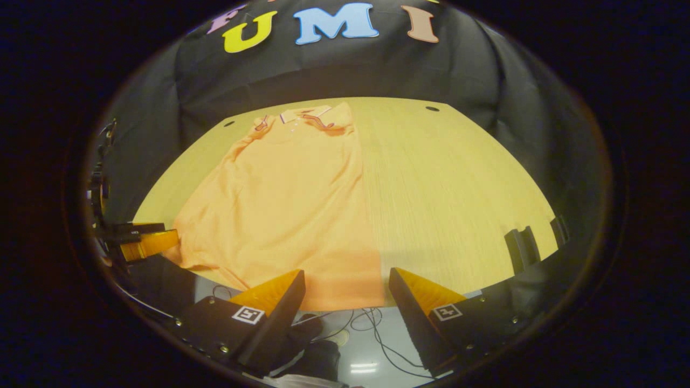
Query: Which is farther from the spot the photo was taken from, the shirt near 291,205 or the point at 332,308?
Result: The shirt near 291,205.
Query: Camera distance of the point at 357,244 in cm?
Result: 18.4 centimeters.
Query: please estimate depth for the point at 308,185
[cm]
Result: 25.2 centimeters.
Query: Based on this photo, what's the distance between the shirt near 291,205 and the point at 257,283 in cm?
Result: 12.5 centimeters.
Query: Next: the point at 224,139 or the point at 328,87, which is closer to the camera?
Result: The point at 224,139.
